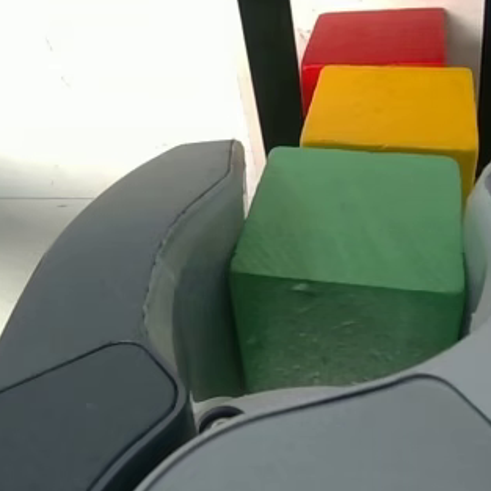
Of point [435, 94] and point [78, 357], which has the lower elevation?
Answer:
Point [435, 94] is lower.
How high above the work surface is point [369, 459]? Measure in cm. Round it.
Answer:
Its height is 17 centimetres.
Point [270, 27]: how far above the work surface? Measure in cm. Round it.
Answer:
It's 0 centimetres up.
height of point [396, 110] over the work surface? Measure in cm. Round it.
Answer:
Its height is 6 centimetres.
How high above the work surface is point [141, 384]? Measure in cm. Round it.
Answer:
Its height is 16 centimetres.
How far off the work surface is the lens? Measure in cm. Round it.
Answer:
It's 20 centimetres up.
